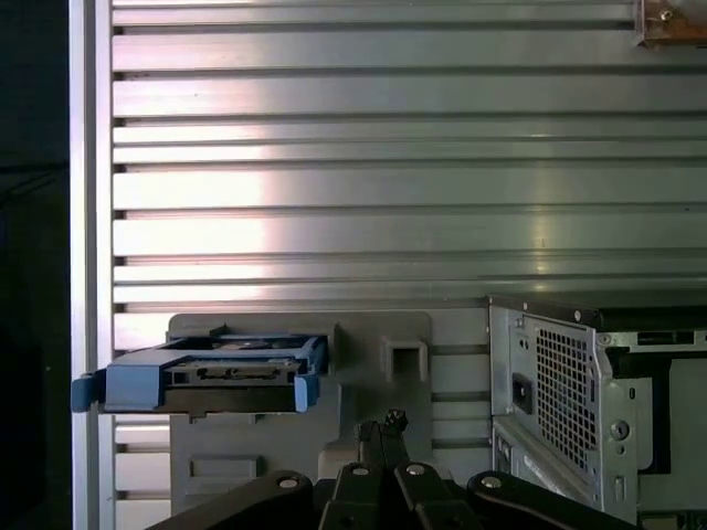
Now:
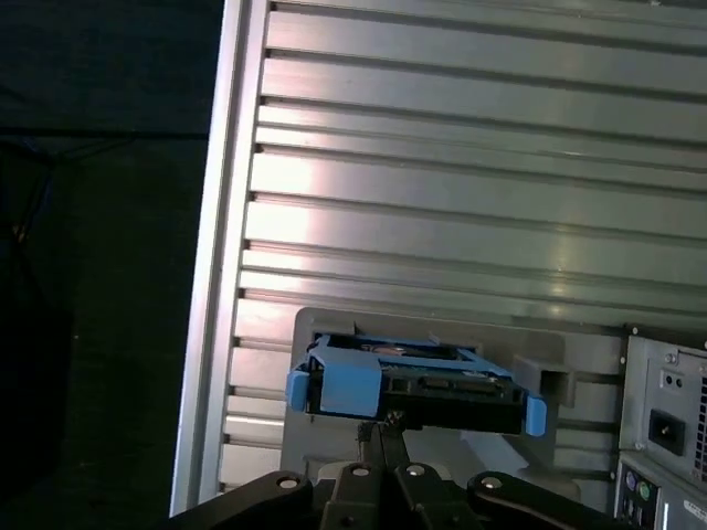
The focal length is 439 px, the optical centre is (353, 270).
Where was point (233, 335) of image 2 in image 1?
[114, 348]
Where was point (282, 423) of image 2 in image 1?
[168, 427]
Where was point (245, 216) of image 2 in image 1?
[112, 234]
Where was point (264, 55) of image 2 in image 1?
[114, 78]
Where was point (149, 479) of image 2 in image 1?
hidden
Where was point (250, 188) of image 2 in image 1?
[113, 206]
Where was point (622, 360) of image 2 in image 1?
[487, 329]
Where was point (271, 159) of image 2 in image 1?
[134, 177]
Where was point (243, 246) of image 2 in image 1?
[114, 263]
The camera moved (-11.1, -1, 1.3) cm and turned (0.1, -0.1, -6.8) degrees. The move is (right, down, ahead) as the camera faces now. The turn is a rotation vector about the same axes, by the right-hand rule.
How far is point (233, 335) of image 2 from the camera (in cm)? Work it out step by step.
Same point in image 1: (114, 348)
Lens distortion: small
Without the rotation = (114, 348) rotated by (-0.1, 0.1, 6.8) degrees = (107, 320)
Disparity in x = 107 − 233 = -126 px
Pixels from centre = 107 − 353 = -246 px
Depth = (focal length × move right − pixels from centre × move ahead) ÷ disparity = (439 × (-11.1) − (-246) × 1.3) ÷ (-126) = (-4872.9 − (-319.8)) ÷ (-126) = -4553.1 ÷ (-126) = 36.1 cm
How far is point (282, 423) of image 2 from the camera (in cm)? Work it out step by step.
Same point in image 1: (168, 427)
Lens distortion: small
Without the rotation = (168, 427) rotated by (-0.1, 0.1, 6.8) degrees = (151, 405)
Disparity in x = 151 − 282 = -131 px
Pixels from centre = 151 − 353 = -202 px
Depth = (focal length × move right − pixels from centre × move ahead) ÷ disparity = (439 × (-11.1) − (-202) × 1.3) ÷ (-131) = (-4872.9 − (-262.6)) ÷ (-131) = -4610.3 ÷ (-131) = 35.2 cm
